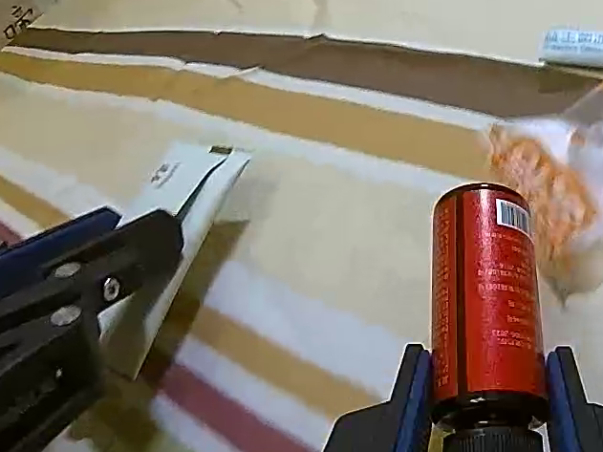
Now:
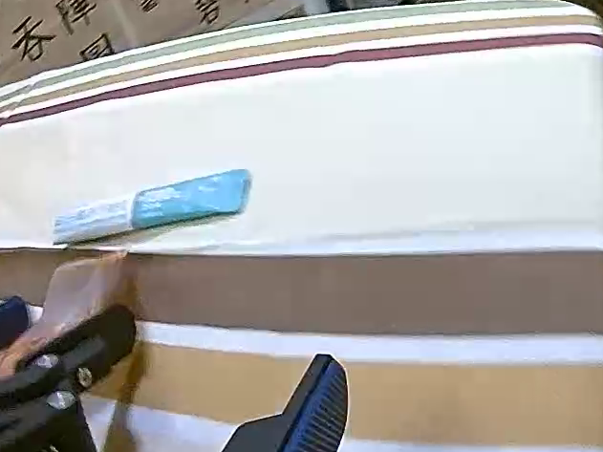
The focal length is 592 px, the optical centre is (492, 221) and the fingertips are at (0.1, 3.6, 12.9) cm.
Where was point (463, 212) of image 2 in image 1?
out of view
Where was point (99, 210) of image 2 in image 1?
out of view
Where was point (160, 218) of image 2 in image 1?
out of view
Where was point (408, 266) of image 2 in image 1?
out of view
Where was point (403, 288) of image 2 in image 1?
out of view
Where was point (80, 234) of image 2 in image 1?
[587, 58]
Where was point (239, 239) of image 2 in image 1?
out of view
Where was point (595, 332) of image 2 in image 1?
out of view
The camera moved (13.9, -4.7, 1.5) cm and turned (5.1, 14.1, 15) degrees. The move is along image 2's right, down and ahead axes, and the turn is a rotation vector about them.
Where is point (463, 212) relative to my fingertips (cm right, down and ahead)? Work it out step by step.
Same point in image 1: out of view, so can't triangulate
Depth ≈ 19.4 cm
Right of the camera = (x - centre x) * depth / focal length = (463 - 492) * 19.4 / 592 = -1.0 cm
Down from the camera = (y - centre y) * depth / focal length = (212 - 221) * 19.4 / 592 = -0.3 cm
From the fingertips = (right, down, depth) - fingertips = (-1.0, -0.3, 19.4) - (0.1, 3.6, 12.9) = (-1.1, -3.9, 6.5) cm
If I closed now, would that point be between the fingertips? no
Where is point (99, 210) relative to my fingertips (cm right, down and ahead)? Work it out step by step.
Same point in image 1: out of view, so can't triangulate
Depth ≈ 20.8 cm
Right of the camera ≈ -16.4 cm
Down from the camera ≈ -0.4 cm
From the fingertips = (right, down, depth) - fingertips = (-16.4, -0.4, 20.8) - (0.1, 3.6, 12.9) = (-16.5, -4.0, 7.9) cm
If I closed now, would that point be between the fingertips? no
